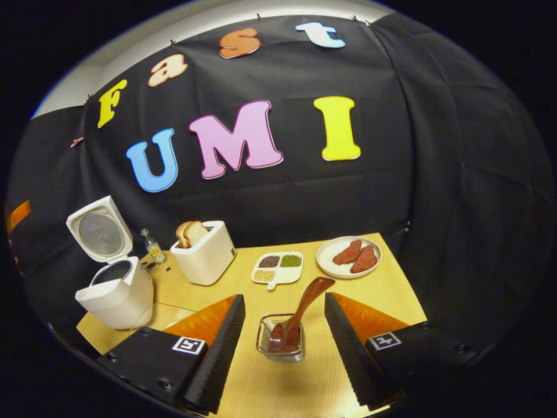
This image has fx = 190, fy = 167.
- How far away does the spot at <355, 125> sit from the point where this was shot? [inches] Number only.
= 24.7
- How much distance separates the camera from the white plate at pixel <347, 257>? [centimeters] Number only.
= 51.6
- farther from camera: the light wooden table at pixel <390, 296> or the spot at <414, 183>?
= spot at <414, 183>
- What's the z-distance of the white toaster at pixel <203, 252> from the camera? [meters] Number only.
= 0.525
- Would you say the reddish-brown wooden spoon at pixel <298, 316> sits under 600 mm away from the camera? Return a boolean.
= true
